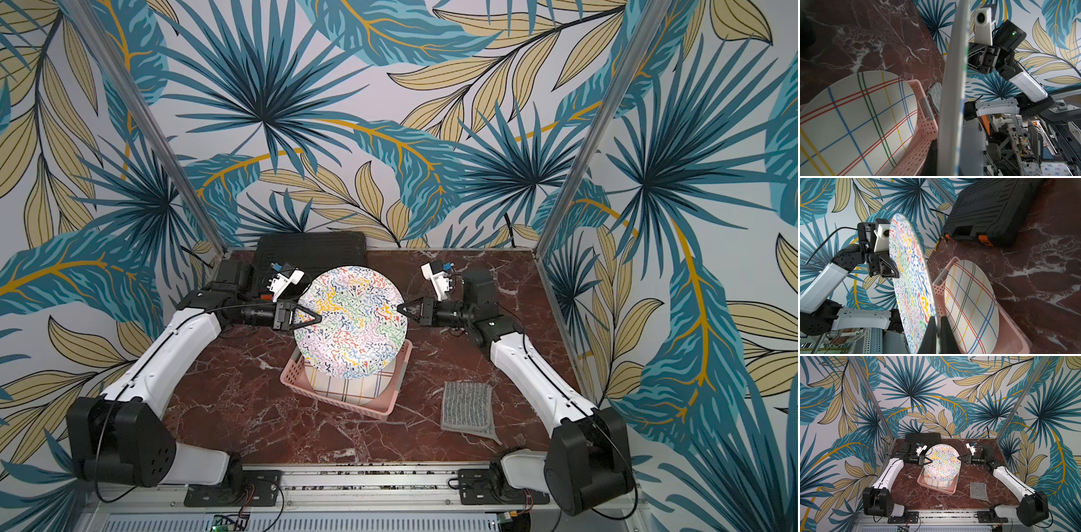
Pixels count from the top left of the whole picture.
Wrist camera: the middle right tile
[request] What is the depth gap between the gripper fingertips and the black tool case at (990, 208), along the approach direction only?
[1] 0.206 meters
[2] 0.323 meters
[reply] 2
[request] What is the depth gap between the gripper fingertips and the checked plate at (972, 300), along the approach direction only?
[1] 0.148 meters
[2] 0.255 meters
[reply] 1
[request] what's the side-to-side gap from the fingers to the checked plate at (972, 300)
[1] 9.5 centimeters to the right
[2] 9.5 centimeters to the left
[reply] 1
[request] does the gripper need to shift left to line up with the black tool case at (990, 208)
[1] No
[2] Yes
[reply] 1
